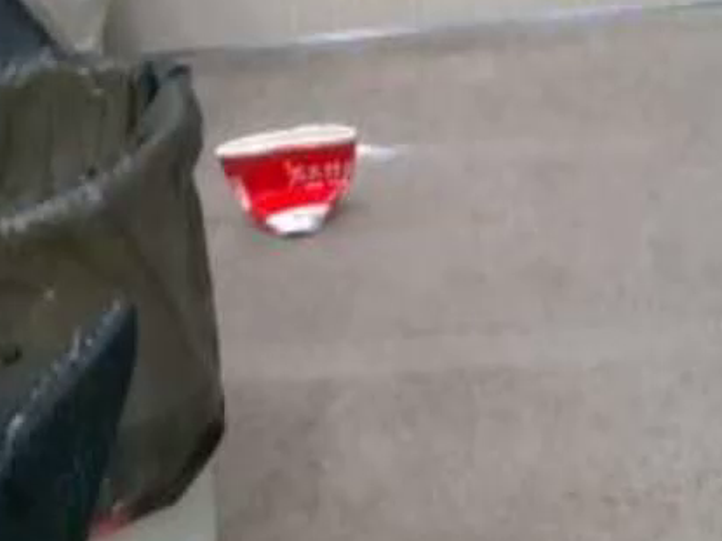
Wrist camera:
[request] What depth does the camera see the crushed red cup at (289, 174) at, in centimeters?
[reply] That's 95.1 centimeters.
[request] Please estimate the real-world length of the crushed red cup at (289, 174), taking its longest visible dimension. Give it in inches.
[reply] Roughly 5.2 inches.
